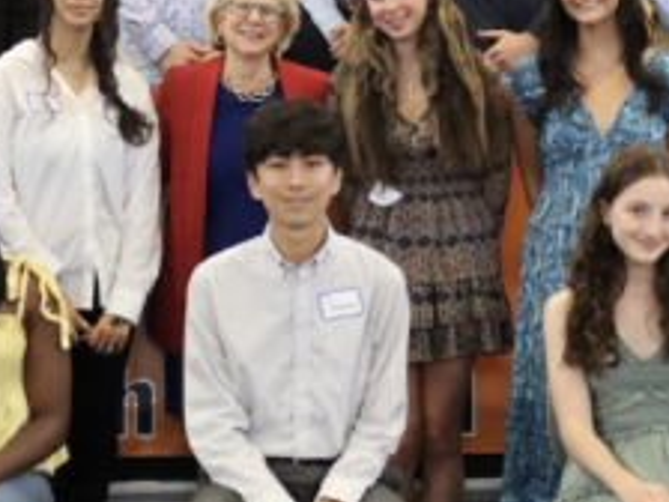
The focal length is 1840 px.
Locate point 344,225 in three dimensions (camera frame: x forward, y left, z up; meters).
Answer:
(3.58, -0.02, 0.05)

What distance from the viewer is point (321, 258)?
319 centimetres

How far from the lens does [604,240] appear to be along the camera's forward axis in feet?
10.5

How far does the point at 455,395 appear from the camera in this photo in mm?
3608

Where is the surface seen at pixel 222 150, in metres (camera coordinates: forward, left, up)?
(3.54, 0.22, 0.19)

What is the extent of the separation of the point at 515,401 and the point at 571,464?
0.39 m

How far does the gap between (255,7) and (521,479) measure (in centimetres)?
106

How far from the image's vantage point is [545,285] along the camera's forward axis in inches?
139

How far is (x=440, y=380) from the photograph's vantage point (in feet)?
11.8

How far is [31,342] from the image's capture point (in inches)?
125

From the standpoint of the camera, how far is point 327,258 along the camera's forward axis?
3193mm

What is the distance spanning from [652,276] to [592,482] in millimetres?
367

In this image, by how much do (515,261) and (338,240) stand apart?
774mm

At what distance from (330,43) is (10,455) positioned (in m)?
1.40

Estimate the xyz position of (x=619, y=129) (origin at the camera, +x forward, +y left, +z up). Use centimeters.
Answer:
(349, -53, 23)

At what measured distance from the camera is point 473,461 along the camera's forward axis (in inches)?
156

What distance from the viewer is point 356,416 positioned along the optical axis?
3.23 meters

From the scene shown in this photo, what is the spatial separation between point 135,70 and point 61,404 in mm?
889
